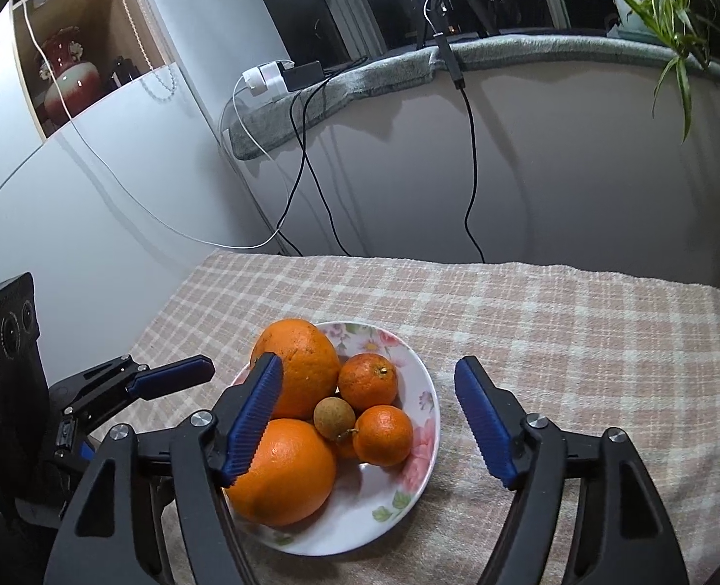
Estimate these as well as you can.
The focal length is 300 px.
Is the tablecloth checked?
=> Yes, it is.
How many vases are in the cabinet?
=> One vase.
distance from the spot at (355, 70) to the checked worktop at (561, 325), in metres?
=> Best guess: 0.380m.
Answer this for the image: the checked worktop at (561, 325) closer to the camera than the spot at (353, 20)? Return a boolean.
=> True
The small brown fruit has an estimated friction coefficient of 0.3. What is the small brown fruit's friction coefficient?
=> 0.3
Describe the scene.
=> A floral-edged plate of orange fruits and one small brown fruit sits on a pink and cream checked cloth, with black and blue gripper fingers in front. Behind it are a pale wall with hanging cables and a ledge with a plant at the right. A red and white vase stands in a cabinet at the upper left.
